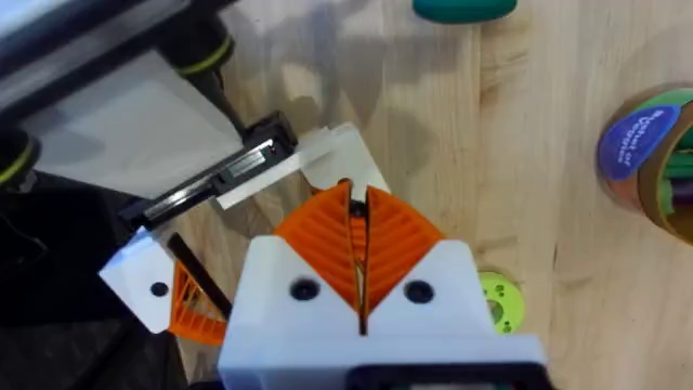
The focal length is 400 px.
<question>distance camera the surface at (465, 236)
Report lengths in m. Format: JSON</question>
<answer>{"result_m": 0.441}</answer>
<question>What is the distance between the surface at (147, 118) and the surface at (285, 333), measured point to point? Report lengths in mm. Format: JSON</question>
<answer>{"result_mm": 93}</answer>
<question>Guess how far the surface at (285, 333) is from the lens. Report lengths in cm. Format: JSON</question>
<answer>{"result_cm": 12.3}</answer>
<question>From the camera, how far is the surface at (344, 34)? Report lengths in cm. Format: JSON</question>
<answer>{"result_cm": 37.2}</answer>
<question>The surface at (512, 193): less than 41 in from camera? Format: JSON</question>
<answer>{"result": true}</answer>
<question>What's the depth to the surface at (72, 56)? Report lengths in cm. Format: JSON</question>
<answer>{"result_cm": 9.3}</answer>
